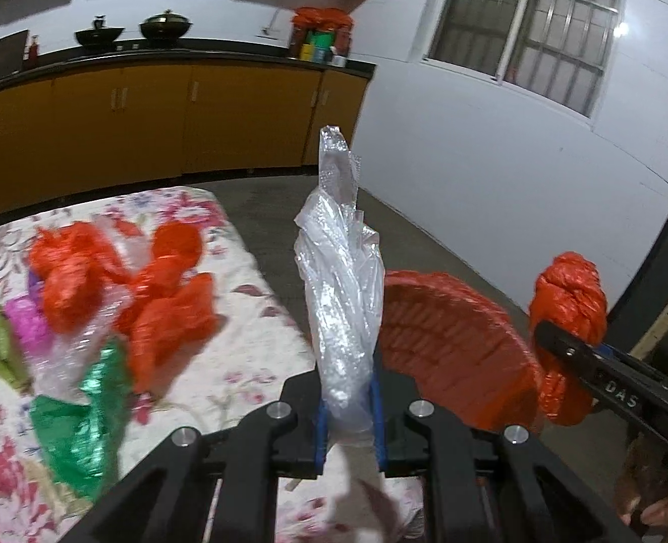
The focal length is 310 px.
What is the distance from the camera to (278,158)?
1843mm

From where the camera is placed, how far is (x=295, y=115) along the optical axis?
5.612ft

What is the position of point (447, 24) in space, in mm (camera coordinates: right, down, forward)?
(702, -1592, 1422)

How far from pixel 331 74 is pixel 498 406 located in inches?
75.73

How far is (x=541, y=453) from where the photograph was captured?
51mm

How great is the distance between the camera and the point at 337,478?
18.8 cm

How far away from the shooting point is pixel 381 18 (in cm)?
158.2

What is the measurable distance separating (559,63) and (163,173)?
2209mm

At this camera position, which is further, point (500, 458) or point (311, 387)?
point (311, 387)

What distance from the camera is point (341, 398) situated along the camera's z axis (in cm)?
9.3

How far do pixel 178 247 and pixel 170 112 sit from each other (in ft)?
4.797

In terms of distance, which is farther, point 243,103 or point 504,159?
point 243,103

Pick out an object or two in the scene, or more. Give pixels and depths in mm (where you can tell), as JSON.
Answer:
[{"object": "bin", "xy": [452, 344], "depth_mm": 440}, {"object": "clear plastic bag", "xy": [343, 288]}, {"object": "floral cloth", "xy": [249, 329], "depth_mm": 285}]

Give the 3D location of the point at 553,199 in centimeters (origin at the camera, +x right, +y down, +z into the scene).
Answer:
(97.7, -32.8, 110.8)

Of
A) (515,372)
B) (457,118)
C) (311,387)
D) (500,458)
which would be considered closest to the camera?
(500,458)

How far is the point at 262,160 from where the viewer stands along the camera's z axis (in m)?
1.785

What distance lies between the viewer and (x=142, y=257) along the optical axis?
24.8 centimetres

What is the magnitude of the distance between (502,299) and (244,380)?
1443 mm
